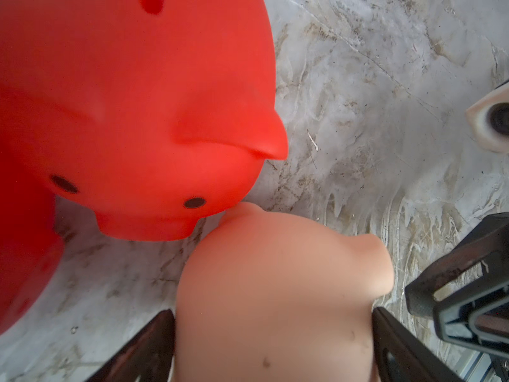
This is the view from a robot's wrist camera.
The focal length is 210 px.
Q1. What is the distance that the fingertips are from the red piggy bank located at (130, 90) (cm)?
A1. Roughly 9.4 cm.

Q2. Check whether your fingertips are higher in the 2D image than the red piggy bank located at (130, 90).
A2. No.

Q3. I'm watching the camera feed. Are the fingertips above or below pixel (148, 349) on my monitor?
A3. Above.

